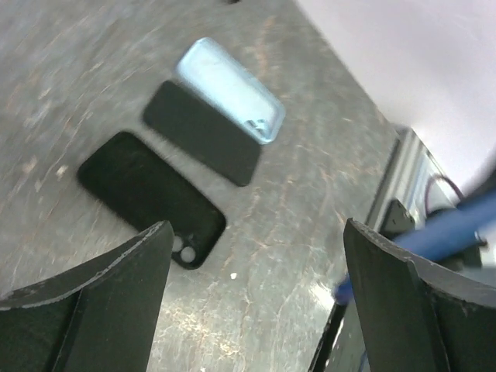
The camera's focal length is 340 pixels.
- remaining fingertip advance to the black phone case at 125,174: 14.3 centimetres
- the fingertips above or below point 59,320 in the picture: above
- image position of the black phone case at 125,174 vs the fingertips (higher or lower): higher
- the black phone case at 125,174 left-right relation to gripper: left
